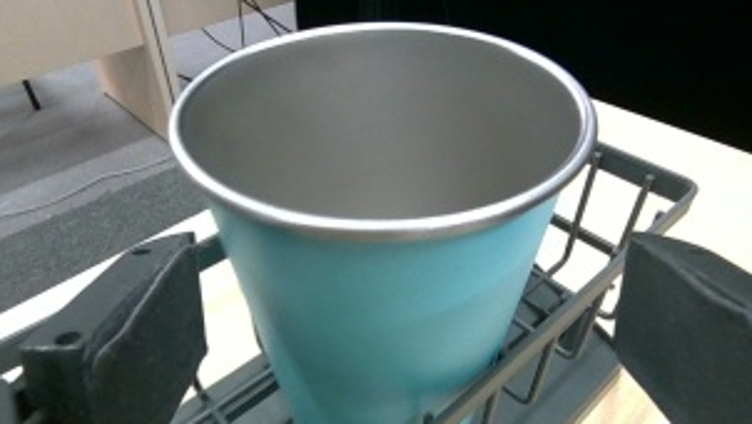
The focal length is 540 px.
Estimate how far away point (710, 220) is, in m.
0.333
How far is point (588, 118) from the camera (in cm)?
10.4
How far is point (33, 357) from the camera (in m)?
0.062
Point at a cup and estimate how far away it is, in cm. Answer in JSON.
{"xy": [387, 285], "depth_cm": 9.5}
